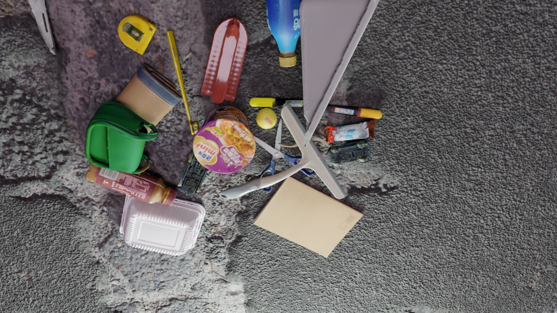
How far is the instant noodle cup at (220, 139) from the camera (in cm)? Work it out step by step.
Edge pixels: (224, 105), (224, 173)
Actual span across the view ≈ 12.8 cm
Span in pixels = 173 - 105 = 68 px
Focal length ≈ 400 px
Distance from the camera = focal length × actual span / span in pixels = 400 × 12.8 / 68 = 75.3 cm
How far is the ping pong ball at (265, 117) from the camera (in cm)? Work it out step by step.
Edge pixels: (266, 107), (266, 129)
Actual span across the view ≈ 4.2 cm
Span in pixels = 129 - 107 = 22 px
Distance from the camera = focal length × actual span / span in pixels = 400 × 4.2 / 22 = 76.4 cm
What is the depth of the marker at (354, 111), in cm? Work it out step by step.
Edge pixels: (326, 108), (382, 115)
Actual span across the view ≈ 11.1 cm
Span in pixels = √((382 - 326)² + (115 - 108)²) = 56 px
Distance from the camera = focal length × actual span / span in pixels = 400 × 11.1 / 56 = 79.3 cm
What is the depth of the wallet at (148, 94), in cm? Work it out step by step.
Edge pixels: (129, 80), (169, 111)
Actual span across the view ≈ 9.4 cm
Span in pixels = √((169 - 129)² + (111 - 80)²) = 51 px
Distance from the camera = focal length × actual span / span in pixels = 400 × 9.4 / 51 = 73.7 cm
